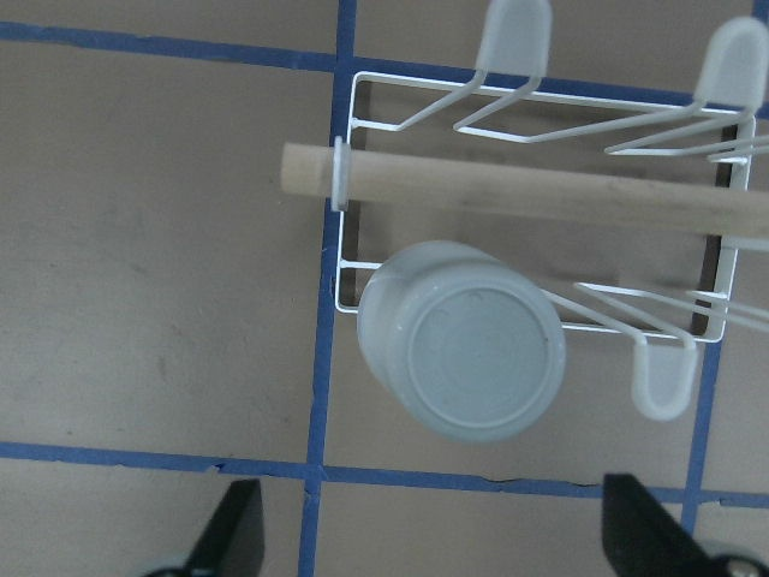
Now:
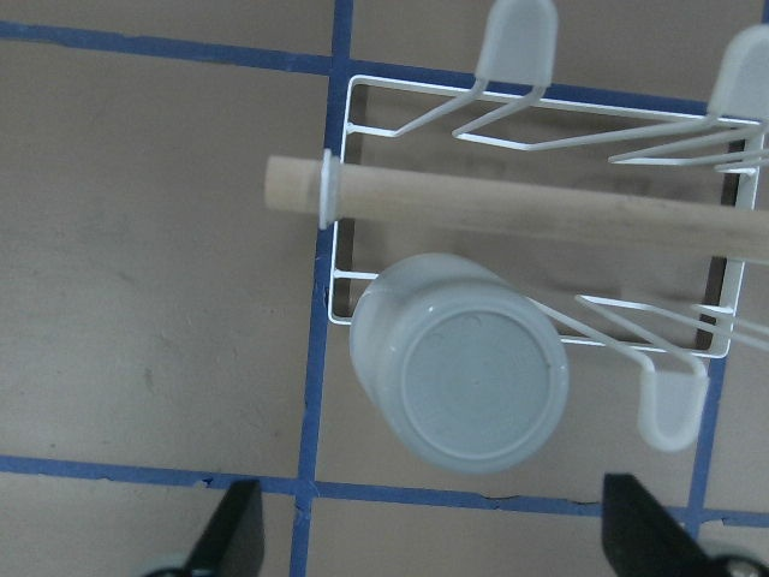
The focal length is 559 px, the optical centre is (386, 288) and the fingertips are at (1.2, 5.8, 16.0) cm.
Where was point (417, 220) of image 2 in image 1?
[422, 202]
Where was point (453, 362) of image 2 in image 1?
[456, 338]
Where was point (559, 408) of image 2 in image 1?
[557, 381]
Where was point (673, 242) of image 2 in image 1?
[662, 222]
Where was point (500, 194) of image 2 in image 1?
[500, 176]
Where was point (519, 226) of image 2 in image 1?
[518, 207]
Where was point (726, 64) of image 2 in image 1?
[710, 54]
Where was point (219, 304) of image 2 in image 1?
[229, 295]
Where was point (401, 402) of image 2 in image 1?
[409, 376]
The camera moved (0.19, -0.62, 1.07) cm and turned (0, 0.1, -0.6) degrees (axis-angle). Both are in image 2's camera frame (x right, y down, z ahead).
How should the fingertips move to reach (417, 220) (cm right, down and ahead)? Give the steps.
In image 1: (422, 202)
Lens distortion: small
With the camera's turn undone = (422, 202) rotated by (0, -0.1, 0.6) degrees = (422, 202)
Disparity in y = 202 - 220 = -18 px
Pixels from centre = 202 - 288 = -86 px
Depth = (focal length * move down - pixels from centre * move ahead) / disparity = (559 * (-0.62) - (-86) * 1.07) / (-18) = (-346.58 - (-92.02)) / (-18) = -254.56 / (-18) = 14.1 cm
Right of the camera = (x - centre x) * depth / focal length = (417 - 386) * 14.1 / 559 = 0.8 cm
Down from the camera = (y - centre y) * depth / focal length = (220 - 288) * 14.1 / 559 = -1.7 cm
Offset = (right, down, depth) - fingertips = (0.8, -1.7, 14.1) - (1.2, 5.8, 16.0) = (-0.4, -7.5, -1.9) cm
Would closing now pinch that exact spot? no
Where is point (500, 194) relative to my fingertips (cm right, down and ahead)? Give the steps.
In image 1: (500, 176)
Lens distortion: small
With the camera's turn undone = (500, 176) rotated by (0, -0.1, 0.6) degrees = (500, 177)
Disparity in y = 177 - 194 = -17 px
Pixels from centre = 177 - 288 = -111 px
Depth = (focal length * move down - pixels from centre * move ahead) / disparity = (559 * (-0.62) - (-111) * 1.07) / (-17) = (-346.58 - (-118.77)) / (-17) = -227.81 / (-17) = 13.4 cm
Right of the camera = (x - centre x) * depth / focal length = (500 - 386) * 13.4 / 559 = 2.7 cm
Down from the camera = (y - centre y) * depth / focal length = (194 - 288) * 13.4 / 559 = -2.3 cm
Offset = (right, down, depth) - fingertips = (2.7, -2.3, 13.4) - (1.2, 5.8, 16.0) = (1.5, -8.1, -2.6) cm
Would closing now pinch that exact spot? no
